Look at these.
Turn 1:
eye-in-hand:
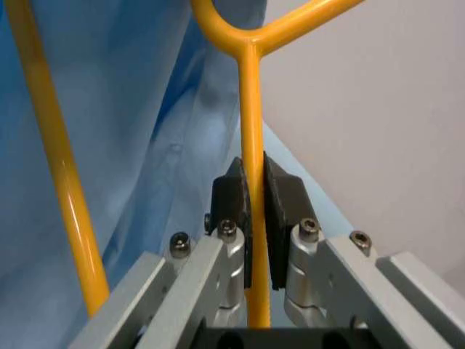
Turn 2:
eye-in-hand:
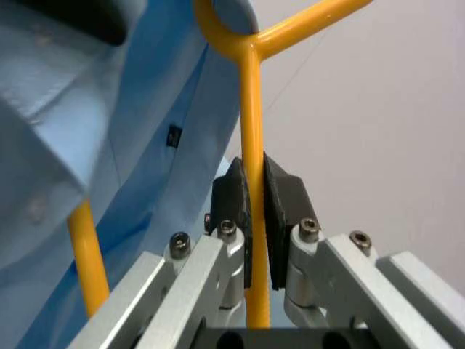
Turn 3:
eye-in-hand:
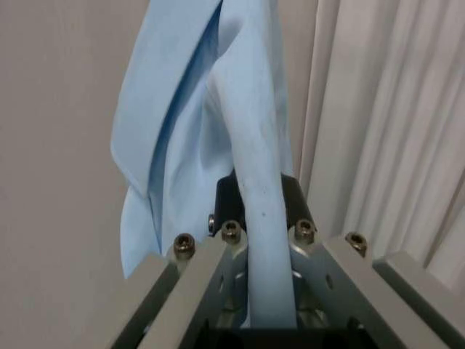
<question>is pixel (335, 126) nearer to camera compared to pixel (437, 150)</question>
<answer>No.</answer>
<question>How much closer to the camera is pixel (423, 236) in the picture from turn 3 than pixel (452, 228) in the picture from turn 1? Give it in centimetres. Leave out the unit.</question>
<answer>8.0</answer>
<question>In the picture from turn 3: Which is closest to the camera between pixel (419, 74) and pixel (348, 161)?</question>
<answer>pixel (419, 74)</answer>
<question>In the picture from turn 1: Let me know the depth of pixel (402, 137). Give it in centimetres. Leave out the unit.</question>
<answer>54.0</answer>
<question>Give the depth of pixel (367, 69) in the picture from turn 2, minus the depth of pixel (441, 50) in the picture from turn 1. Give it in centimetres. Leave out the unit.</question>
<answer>8.7</answer>
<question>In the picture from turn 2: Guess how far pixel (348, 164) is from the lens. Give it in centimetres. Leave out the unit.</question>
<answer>59.5</answer>
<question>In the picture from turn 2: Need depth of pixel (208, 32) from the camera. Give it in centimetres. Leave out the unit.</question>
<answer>13.2</answer>
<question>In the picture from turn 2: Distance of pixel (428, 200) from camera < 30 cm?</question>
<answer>No.</answer>
